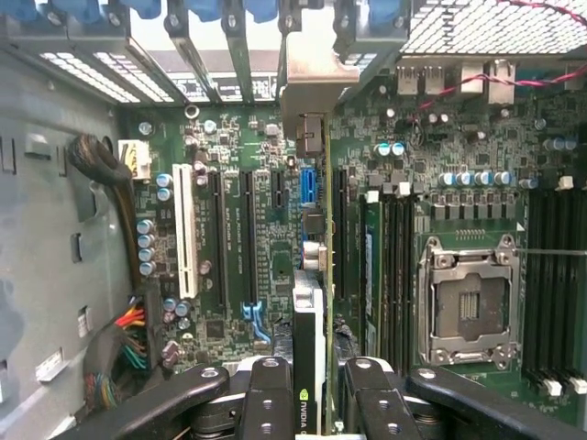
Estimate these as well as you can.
[request] If I drew a straight line from the spot at pixel (377, 135) to the spot at pixel (240, 291), how long would it be, in centimetres?
[reply] 14.1 centimeters
[request] Which of the two, the spot at pixel (118, 35) or the spot at pixel (377, 135), is further from the camera?
[reply] The spot at pixel (377, 135)
[request] In this photo, does the spot at pixel (240, 291) lie less than 40 centimeters from the point the shot was taken from?
[reply] Yep
[request] How much more distant than the spot at pixel (298, 61) is the spot at pixel (532, 162), in centimetres?
[reply] 13.8 centimeters
[request] Estimate how far from the lens the spot at pixel (38, 20) is. Use centimetres.
[reply] 12.3 centimeters
[request] If I'm looking through this camera, how far away is the spot at pixel (458, 359), in centimetres?
[reply] 26.1 centimeters
[request] how far apart the spot at pixel (38, 20) and the spot at pixel (458, 359)
Use centimetres.
[reply] 30.1 centimeters
